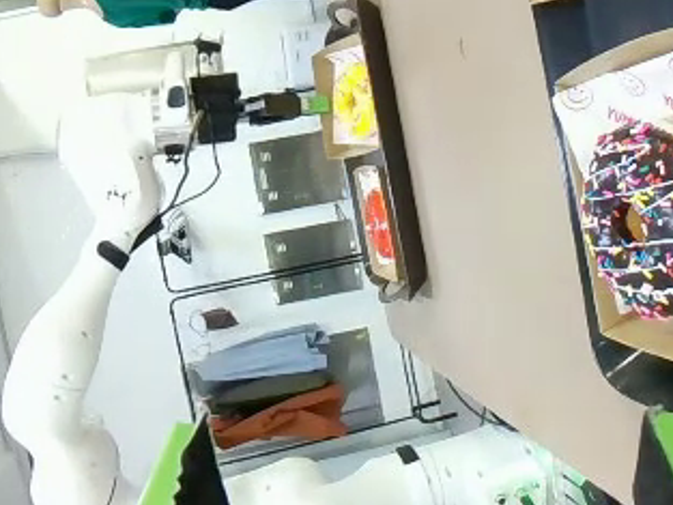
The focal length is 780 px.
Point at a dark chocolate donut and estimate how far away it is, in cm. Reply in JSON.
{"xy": [646, 220], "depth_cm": 34.0}
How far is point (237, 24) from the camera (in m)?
4.50
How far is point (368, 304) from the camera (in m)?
4.67
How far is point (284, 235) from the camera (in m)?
4.61
